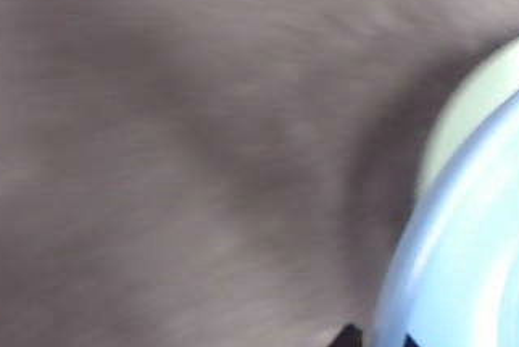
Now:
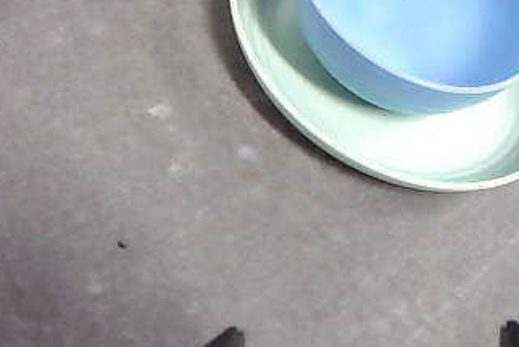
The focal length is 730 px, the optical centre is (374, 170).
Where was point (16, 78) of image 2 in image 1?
[182, 296]
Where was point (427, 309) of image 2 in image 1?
out of view
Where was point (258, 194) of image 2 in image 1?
out of view
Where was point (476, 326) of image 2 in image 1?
out of view
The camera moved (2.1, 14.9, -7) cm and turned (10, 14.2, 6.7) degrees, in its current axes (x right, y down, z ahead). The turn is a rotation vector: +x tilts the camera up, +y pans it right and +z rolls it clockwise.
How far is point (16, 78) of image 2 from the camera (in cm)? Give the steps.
In image 1: (182, 296)
Lens distortion: small
Without the rotation = (182, 296) rotated by (-10, -14.2, -6.7) degrees = (-19, 492)
Shift in y = 492 − 78 = 414 px
Pixels from centre = 492 − 170 = 322 px
Depth = (focal length × move down − pixels from centre × move ahead) / shift = (730 × 14.9 − 322 × (-7)) / 414 = (10877 − (-2254)) / 414 = 13131 / 414 = 31.7 cm
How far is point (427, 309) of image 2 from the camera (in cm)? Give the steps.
In image 1: out of view, so can't triangulate
Depth by eye ≈ 33.9 cm
